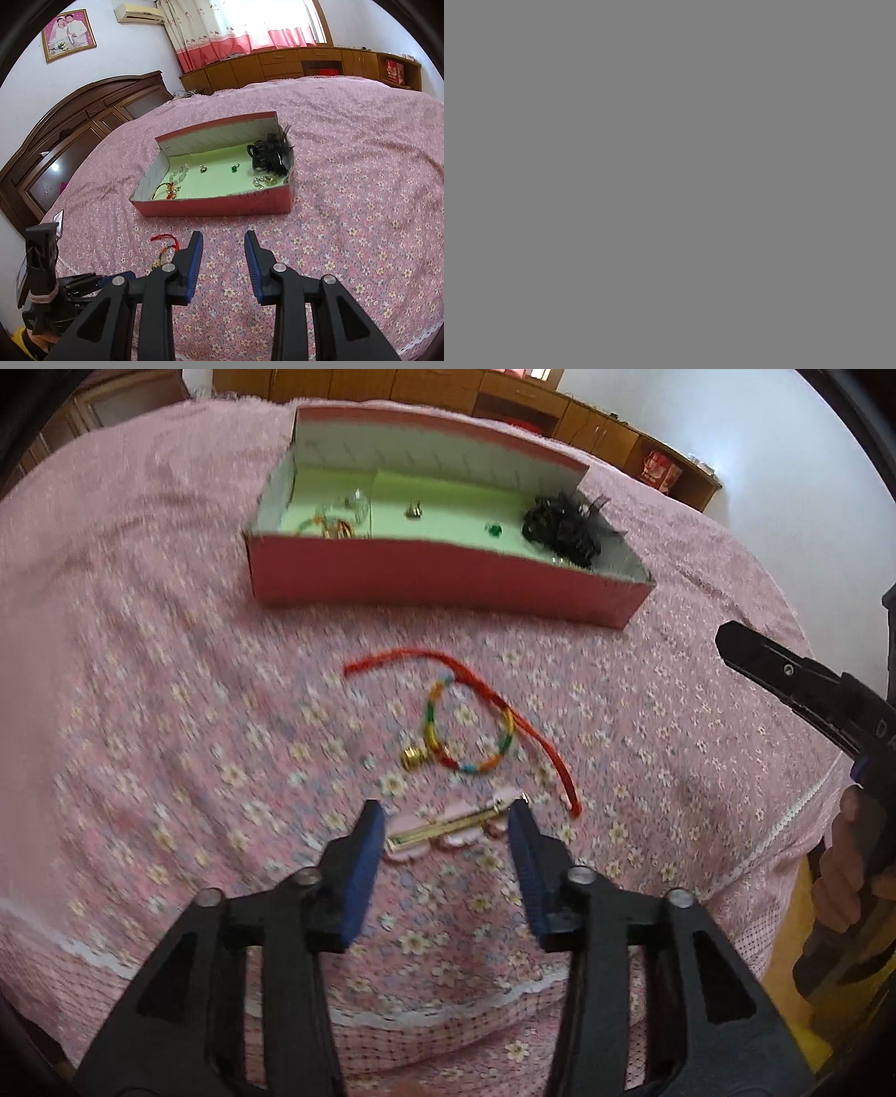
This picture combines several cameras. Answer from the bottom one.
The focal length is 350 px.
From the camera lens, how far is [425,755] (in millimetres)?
152

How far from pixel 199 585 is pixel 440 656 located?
156 mm

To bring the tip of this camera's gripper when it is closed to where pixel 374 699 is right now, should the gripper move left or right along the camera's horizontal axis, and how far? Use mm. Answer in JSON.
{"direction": "left", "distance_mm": 31}

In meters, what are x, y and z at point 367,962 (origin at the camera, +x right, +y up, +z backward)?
(-0.028, -0.087, -0.105)

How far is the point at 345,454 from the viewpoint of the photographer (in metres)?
0.213

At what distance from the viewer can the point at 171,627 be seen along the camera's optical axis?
140mm

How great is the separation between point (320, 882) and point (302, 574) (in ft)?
0.481

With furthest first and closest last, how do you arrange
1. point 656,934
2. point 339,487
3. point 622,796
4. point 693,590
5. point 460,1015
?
point 693,590, point 339,487, point 622,796, point 460,1015, point 656,934

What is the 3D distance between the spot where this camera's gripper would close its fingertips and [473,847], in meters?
0.020

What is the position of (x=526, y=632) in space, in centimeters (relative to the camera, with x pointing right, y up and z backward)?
(5.2, 5.8, -20.1)

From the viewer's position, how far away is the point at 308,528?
206mm

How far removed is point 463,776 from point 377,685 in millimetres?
59

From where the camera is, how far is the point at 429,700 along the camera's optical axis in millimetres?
160

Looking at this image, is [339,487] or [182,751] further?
[339,487]

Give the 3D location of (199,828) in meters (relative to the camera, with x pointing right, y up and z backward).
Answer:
(-0.096, -0.040, -0.108)

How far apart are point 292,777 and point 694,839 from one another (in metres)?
0.216

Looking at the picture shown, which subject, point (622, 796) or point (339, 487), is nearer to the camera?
point (622, 796)

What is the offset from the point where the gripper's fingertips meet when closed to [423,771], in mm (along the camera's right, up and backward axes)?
(-7, 16, -18)

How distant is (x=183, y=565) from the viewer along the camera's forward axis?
162mm

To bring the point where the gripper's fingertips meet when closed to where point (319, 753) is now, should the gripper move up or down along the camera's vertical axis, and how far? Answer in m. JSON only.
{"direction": "up", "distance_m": 0.024}

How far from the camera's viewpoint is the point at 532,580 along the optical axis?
0.182m

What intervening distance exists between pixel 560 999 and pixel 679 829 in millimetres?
112

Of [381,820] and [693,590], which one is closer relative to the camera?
[381,820]

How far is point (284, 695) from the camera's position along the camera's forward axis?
0.146m

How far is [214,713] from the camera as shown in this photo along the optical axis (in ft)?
0.431

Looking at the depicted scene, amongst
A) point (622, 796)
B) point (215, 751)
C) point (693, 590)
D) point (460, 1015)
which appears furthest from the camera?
point (693, 590)

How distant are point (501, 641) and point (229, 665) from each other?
148mm
